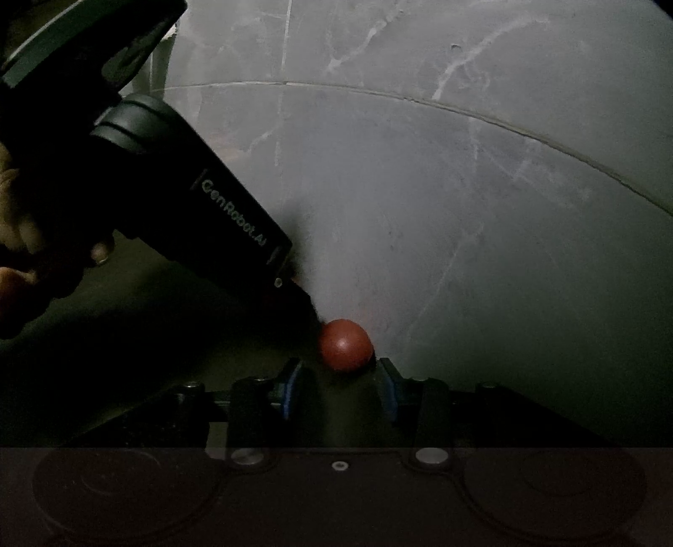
Does the gap between the lens and the spot at (114, 302) exceed 40 centimeters? (yes/no)
=> No.
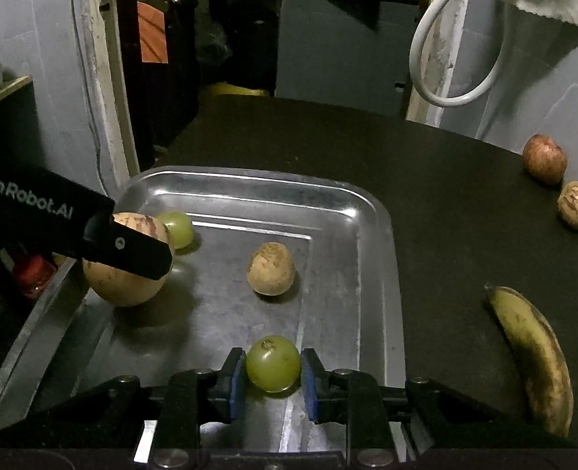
Does the gap between the lens and the spot at (533, 215) exceed 13 centimeters? (yes/no)
=> Yes.
